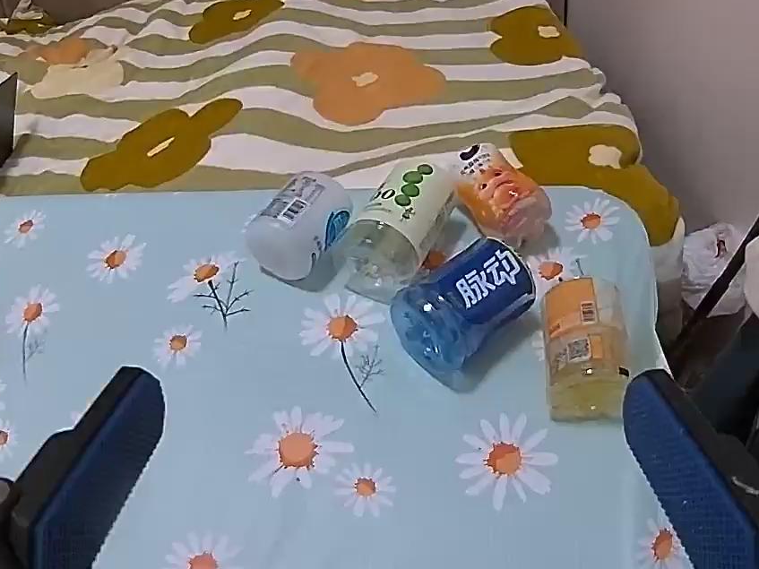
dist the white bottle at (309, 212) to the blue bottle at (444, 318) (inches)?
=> Estimated: 6 in.
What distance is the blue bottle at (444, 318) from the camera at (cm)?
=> 34 cm, roughly.
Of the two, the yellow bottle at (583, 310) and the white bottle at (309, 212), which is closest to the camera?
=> Going with the yellow bottle.
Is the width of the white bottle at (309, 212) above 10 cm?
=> Nope
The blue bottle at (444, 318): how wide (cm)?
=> roughly 6 cm
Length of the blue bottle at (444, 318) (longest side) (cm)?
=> Somewhere around 10 cm.
